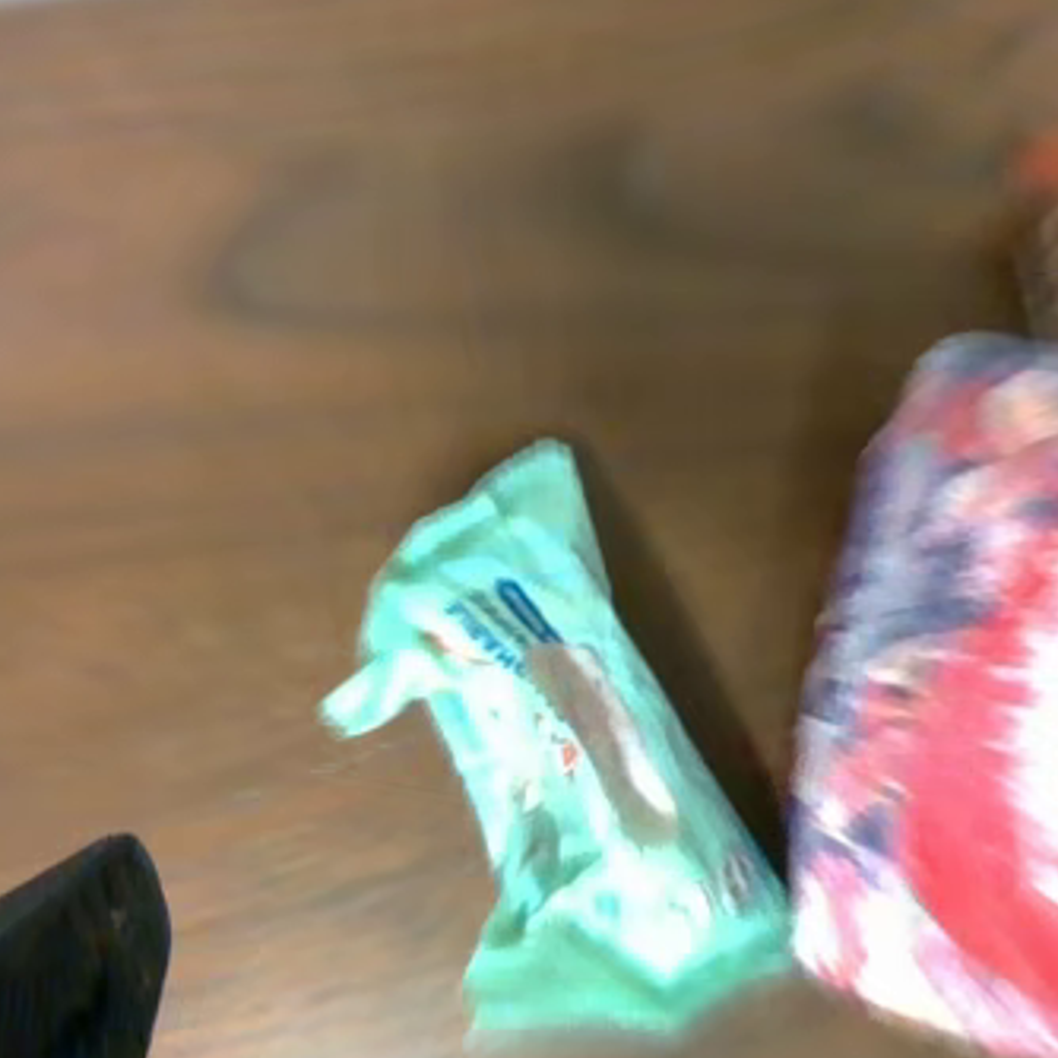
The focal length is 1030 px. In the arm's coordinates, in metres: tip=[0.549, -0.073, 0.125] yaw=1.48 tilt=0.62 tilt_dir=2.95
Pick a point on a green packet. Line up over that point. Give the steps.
Green packet: at (641, 920)
Where the gripper would land: (619, 817)
Error right in the image ≈ 0.005 m
Error up in the image ≈ -0.020 m
Image right, in the arm's axes = (cos(yaw), sin(yaw)) = (cos(1.48), sin(1.48)) = (0.091, 0.996)
Image up, in the arm's axes = (-sin(yaw), cos(yaw)) = (-0.996, 0.091)
Move = error right · image right + error up · image up = 0.005 · (0.091, 0.996) + (-0.020) · (-0.996, 0.091) = (0.020, 0.003) m
New position = tip + move = (0.549, -0.073) + (0.020, 0.003) = (0.569, -0.070) m
Length of the move = √(0.020² + 0.003²) = 0.02022 m
Lined up already (within 0.02 m)? 0.02022 ≥ 0.02, so no
